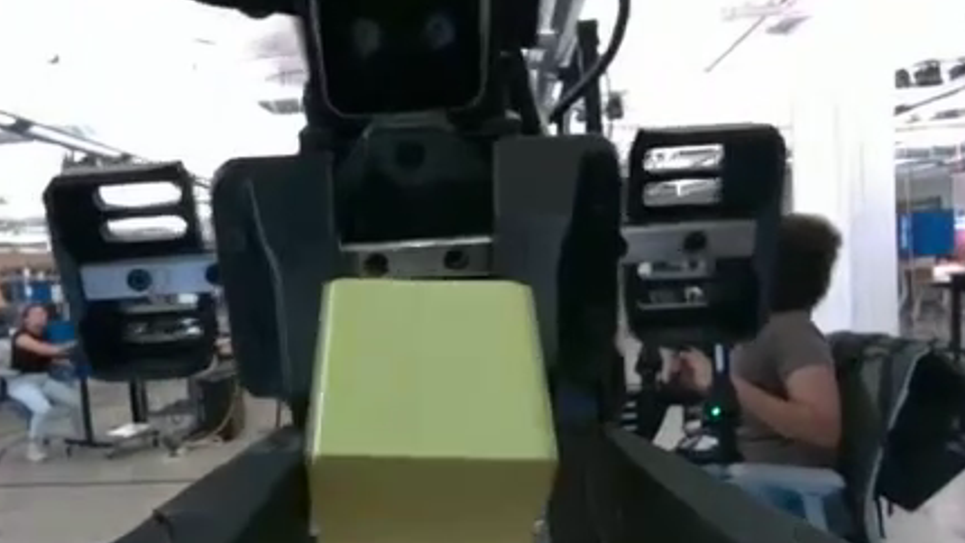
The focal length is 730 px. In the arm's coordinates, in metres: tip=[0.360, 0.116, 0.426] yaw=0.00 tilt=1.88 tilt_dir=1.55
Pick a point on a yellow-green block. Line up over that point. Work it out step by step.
Yellow-green block: pixel (429, 427)
Spot straight below the gripper: (464, 462)
Gap right in the picture ≈ -0.005 m
Gap up in the picture ≈ -0.003 m
Picture right, in the arm's axes = (cos(yaw), sin(yaw)) = (cos(0.00), sin(0.00)) = (1.000, 0.000)
Picture up, in the arm's axes = (-sin(yaw), cos(yaw)) = (0.000, 1.000)
Move = gap right · picture right + gap up · picture up = -0.005 · (1.000, 0.000) + (-0.003) · (0.000, 1.000) = (-0.005, -0.003) m
Goal = tip + move = (0.360, 0.116) + (-0.005, -0.003) = (0.355, 0.113) m
Length of the move = √((-0.005)² + (-0.003)²) = 0.006 m
Lined up to begin with (within 0.02 m)? 0.006 < 0.02, so yes
